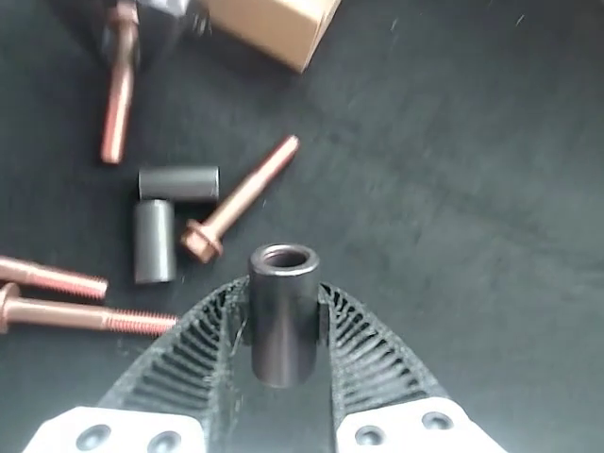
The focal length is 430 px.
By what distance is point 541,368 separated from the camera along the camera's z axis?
0.757 ft

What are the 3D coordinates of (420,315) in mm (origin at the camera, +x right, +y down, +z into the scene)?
(64, 50, 224)

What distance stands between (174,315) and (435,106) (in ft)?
0.61

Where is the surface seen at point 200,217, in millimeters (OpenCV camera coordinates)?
(-47, -1, 210)

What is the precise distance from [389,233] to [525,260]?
0.08 metres

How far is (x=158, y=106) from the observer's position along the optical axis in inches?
8.59

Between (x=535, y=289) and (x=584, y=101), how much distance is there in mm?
132

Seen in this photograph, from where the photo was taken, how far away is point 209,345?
0.329ft

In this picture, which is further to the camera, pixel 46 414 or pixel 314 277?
pixel 46 414

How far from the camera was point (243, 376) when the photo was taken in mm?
200

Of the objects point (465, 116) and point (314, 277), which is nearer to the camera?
point (314, 277)

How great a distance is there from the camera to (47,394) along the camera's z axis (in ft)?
0.60

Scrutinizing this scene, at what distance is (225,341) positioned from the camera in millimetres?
101

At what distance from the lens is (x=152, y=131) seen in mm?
215

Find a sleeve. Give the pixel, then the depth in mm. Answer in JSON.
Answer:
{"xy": [281, 329], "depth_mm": 115}

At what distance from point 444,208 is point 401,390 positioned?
0.17 m

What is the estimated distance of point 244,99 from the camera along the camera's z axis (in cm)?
22.8

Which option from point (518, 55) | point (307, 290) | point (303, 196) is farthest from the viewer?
point (518, 55)
